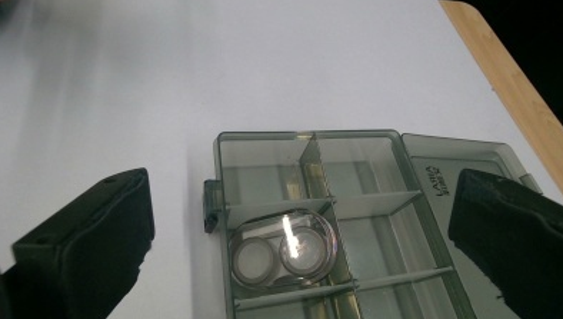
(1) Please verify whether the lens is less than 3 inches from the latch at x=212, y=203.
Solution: no
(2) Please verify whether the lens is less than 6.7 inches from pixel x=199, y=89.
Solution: no
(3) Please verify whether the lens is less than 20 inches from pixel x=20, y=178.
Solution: yes
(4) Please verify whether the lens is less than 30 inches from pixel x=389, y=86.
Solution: yes
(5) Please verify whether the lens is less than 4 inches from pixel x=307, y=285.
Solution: no
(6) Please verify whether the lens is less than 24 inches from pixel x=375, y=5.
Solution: yes
